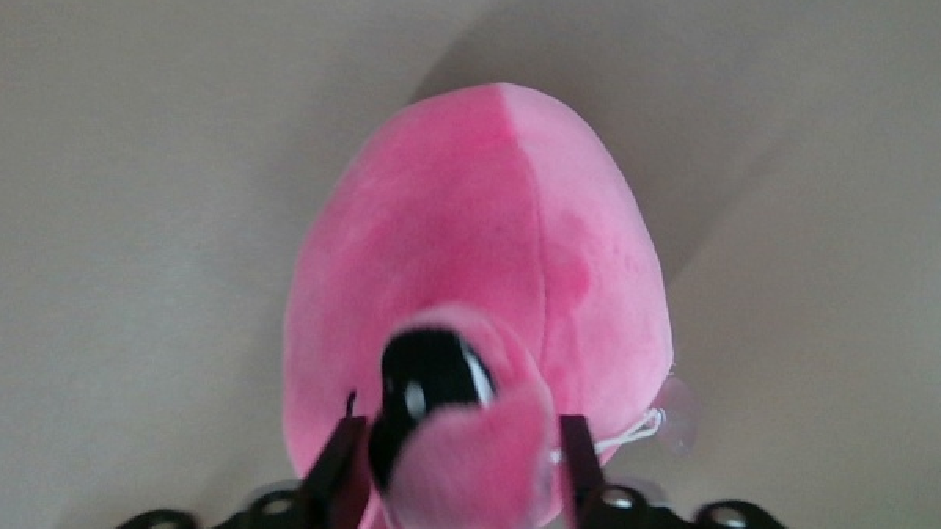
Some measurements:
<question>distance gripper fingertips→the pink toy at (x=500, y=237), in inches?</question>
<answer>about 2.3 inches</answer>
